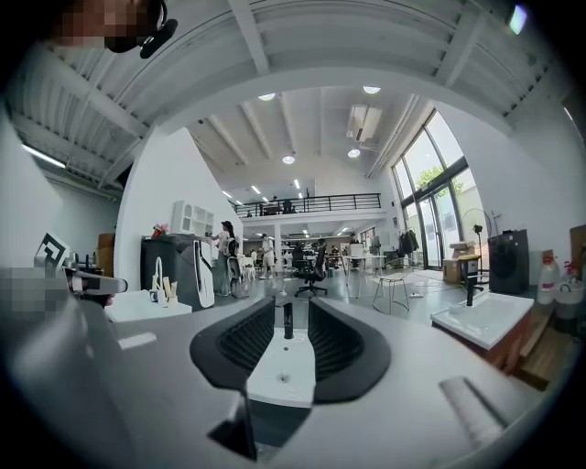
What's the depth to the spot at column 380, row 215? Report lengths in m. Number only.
5.37
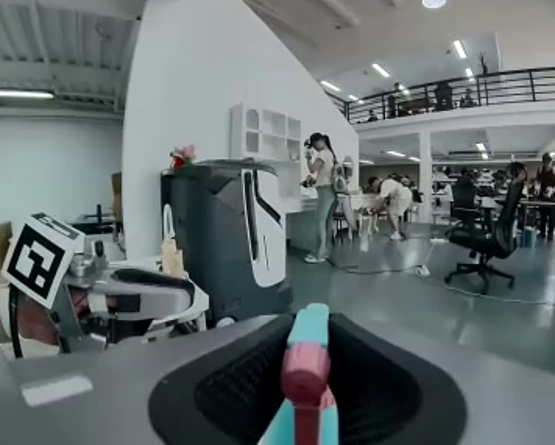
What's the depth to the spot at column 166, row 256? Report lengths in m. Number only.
0.87
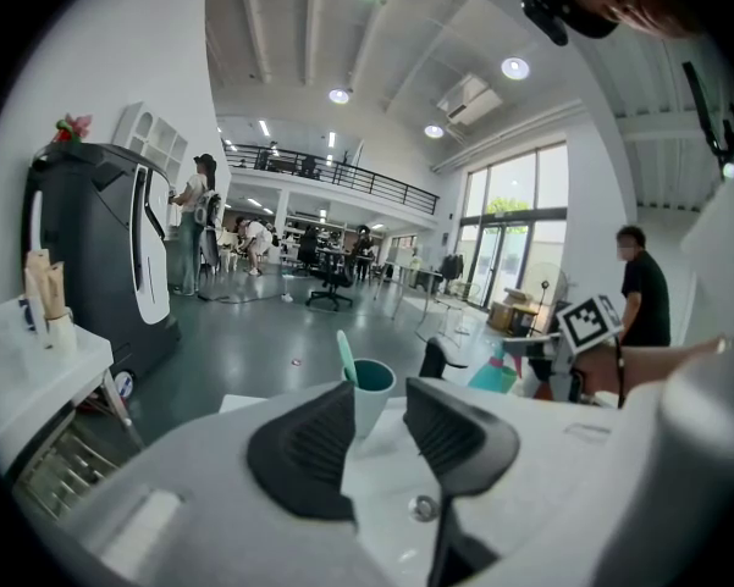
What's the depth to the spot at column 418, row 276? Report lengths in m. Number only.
6.10
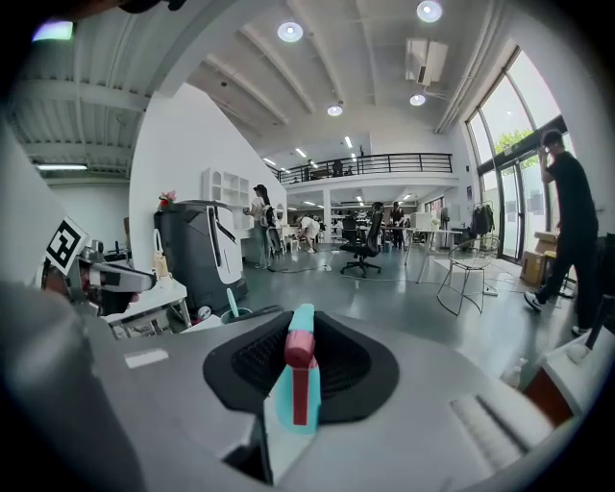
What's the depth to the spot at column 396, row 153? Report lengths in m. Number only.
4.27
